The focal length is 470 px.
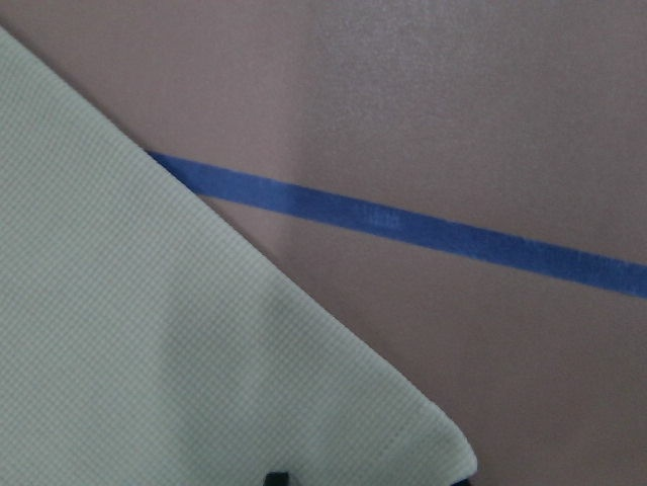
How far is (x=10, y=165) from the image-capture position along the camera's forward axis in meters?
0.152

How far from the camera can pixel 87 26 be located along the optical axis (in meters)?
0.153

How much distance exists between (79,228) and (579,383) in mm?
167

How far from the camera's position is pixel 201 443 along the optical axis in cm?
14.7

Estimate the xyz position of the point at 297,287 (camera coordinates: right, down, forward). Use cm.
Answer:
(-0.9, 1.4, 14.8)

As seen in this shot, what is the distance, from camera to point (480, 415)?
0.483 ft

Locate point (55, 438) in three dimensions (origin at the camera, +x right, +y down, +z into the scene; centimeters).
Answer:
(-8.7, 6.3, 15.0)

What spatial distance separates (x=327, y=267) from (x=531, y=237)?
0.214ft

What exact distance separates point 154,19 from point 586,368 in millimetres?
178

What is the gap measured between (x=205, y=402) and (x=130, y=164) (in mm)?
80

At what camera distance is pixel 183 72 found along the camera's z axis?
0.152m

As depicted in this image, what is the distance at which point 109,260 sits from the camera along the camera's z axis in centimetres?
15.1

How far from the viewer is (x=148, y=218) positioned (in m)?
0.151

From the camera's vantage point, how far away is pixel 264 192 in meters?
0.151

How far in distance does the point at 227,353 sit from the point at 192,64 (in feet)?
0.308

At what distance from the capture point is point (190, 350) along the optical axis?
0.149 m

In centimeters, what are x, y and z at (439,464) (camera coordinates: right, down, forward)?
(3.5, 6.8, 14.3)

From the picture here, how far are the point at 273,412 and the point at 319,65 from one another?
0.366 feet
